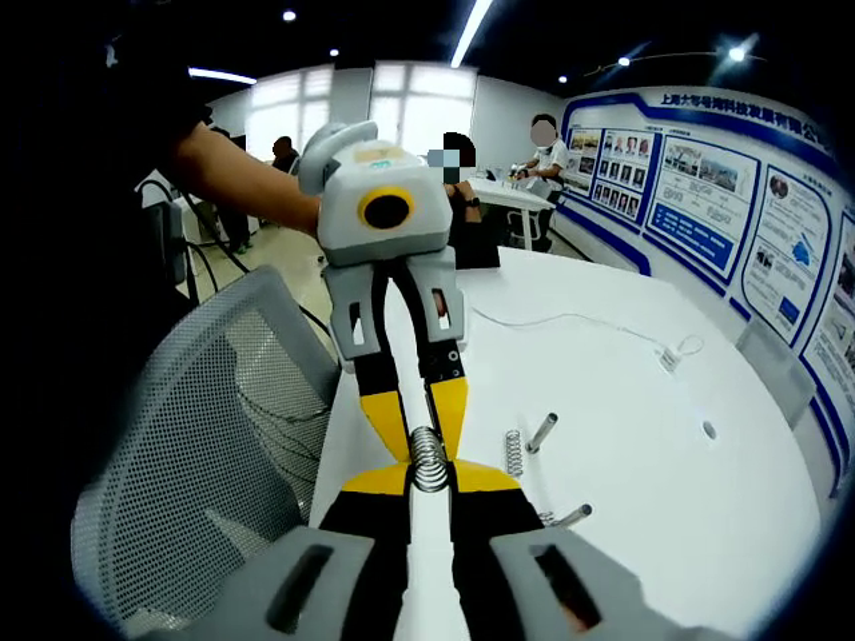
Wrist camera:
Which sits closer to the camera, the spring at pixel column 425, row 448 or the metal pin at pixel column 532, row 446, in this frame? spring
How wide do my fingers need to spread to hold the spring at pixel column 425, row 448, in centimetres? 1.6
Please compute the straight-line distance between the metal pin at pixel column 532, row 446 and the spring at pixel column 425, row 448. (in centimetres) 19.5
